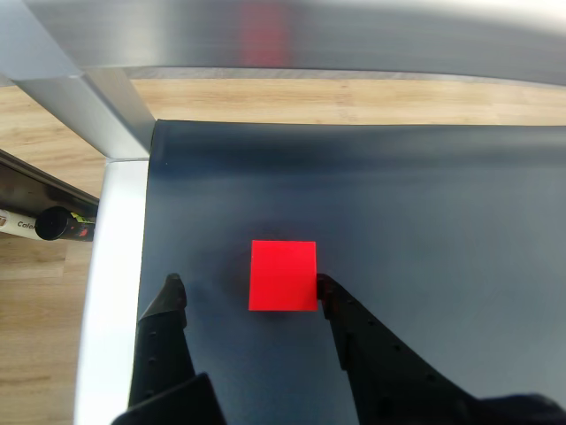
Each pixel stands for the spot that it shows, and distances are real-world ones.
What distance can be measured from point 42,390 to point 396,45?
122.5 centimetres

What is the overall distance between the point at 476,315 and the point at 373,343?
107mm

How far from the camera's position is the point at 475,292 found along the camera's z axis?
0.134 m

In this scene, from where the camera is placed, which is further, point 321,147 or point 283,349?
point 321,147

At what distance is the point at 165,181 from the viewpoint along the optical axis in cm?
13.3

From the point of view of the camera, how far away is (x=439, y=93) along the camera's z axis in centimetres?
117.8

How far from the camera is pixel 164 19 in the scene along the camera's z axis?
0.065 meters

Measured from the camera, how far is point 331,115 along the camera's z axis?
3.522 ft

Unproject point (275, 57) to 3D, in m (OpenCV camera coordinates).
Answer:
(0.000, -0.057, 0.079)

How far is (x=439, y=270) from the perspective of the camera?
0.136 meters

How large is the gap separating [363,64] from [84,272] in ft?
3.540

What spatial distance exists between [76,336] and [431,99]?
189.1cm

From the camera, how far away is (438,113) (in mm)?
1138

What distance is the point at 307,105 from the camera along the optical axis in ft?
3.523

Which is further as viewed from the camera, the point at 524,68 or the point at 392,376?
the point at 524,68

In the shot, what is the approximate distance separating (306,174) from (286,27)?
84 millimetres

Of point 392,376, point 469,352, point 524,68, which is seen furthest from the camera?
point 469,352

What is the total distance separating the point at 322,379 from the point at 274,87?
1.202 m

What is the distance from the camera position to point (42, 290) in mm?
777

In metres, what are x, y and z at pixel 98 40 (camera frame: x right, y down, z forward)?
(-0.057, -0.055, 0.068)

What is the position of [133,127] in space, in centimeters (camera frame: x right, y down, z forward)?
(-7.6, -4.5, 11.5)

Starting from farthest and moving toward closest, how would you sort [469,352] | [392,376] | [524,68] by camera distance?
[469,352] > [524,68] > [392,376]

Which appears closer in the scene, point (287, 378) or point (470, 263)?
point (287, 378)
